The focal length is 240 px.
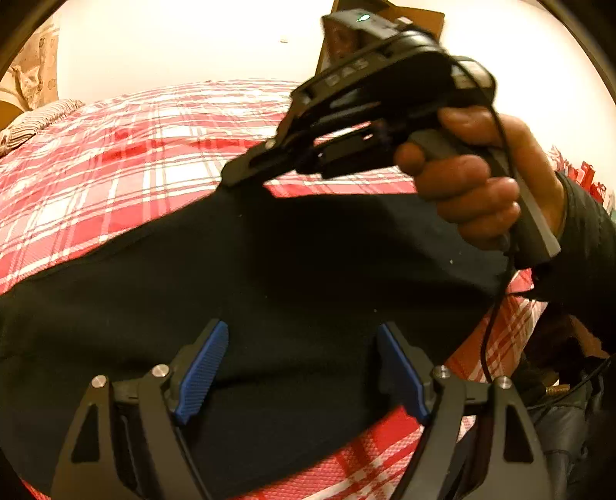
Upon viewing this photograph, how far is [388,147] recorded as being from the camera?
0.119 m

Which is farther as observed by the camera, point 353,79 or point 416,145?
point 416,145

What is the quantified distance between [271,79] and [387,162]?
154.6 cm

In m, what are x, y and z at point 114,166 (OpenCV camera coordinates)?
(-0.223, -0.115, 0.199)

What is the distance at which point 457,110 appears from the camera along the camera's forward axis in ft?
0.218

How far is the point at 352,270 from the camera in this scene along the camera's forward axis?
0.150m

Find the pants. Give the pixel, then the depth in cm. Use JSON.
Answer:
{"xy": [308, 277], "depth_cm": 13.7}

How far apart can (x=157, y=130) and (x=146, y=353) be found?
364 mm

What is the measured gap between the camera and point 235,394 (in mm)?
92

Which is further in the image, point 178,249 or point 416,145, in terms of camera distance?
point 178,249

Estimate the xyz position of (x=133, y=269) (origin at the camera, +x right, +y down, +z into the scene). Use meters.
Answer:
(-0.091, 0.004, 0.106)

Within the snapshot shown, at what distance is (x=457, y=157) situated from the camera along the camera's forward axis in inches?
3.12

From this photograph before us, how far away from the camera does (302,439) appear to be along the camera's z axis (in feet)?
0.274

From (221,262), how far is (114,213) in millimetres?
120

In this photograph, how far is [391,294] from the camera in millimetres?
146

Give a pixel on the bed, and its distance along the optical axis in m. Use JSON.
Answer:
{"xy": [127, 161], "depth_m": 0.210}

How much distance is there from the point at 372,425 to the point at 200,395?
84 mm

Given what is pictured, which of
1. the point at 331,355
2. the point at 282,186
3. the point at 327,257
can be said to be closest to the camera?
the point at 331,355

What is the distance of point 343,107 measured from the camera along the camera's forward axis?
8.6 cm
